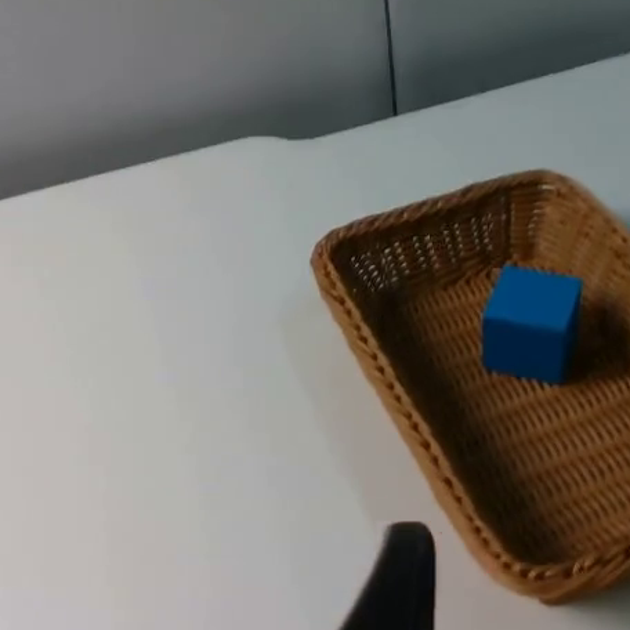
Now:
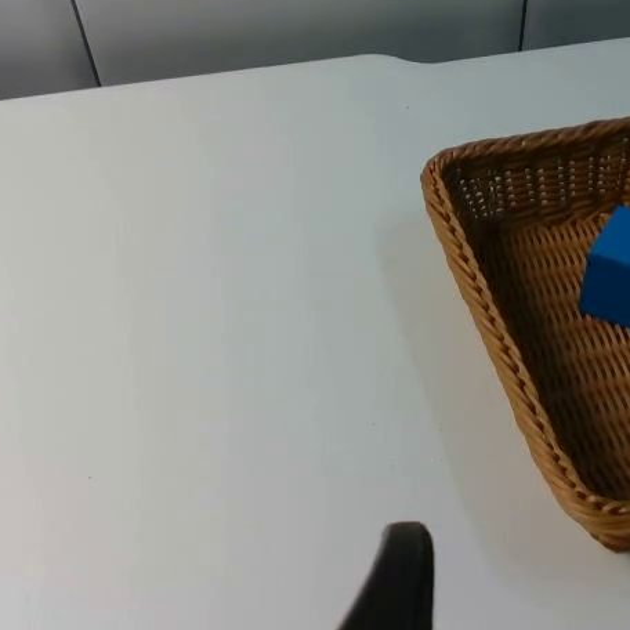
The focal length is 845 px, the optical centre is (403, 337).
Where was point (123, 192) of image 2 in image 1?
[12, 314]
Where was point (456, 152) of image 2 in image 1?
[342, 233]
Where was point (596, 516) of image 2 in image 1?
[523, 583]
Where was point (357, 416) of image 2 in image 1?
[280, 512]
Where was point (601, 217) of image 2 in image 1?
[493, 272]
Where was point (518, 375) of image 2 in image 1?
[430, 450]
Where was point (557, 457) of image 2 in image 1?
[478, 530]
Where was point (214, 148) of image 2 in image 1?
[102, 254]
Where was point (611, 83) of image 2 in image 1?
[484, 138]
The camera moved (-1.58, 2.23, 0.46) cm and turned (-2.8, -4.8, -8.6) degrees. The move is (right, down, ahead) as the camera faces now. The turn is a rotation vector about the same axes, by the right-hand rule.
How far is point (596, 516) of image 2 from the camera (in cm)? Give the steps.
Same point in image 1: (523, 583)
Lens distortion: small
With the camera's turn undone = (523, 583) rotated by (2.8, 4.8, 8.6) degrees = (559, 562)
Shift in y = 562 − 516 = 46 px
Pixels from centre = 562 − 337 = 225 px
Depth = (focal length × move down − pixels from centre × move ahead) ÷ shift = (845 × 2.23 − 225 × 0.46) ÷ 46 = (1884.35 − 103.5) ÷ 46 = 1780.85 ÷ 46 = 38.7 cm
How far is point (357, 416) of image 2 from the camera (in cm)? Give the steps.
Same point in image 1: (280, 512)
Lens distortion: small
With the camera's turn undone = (280, 512) rotated by (2.8, 4.8, 8.6) degrees = (331, 453)
Shift in y = 453 − 416 = 37 px
Pixels from centre = 453 − 337 = 116 px
Depth = (focal length × move down − pixels from centre × move ahead) ÷ shift = (845 × 2.23 − 116 × 0.46) ÷ 37 = (1884.35 − 53.36) ÷ 37 = 1830.99 ÷ 37 = 49.5 cm
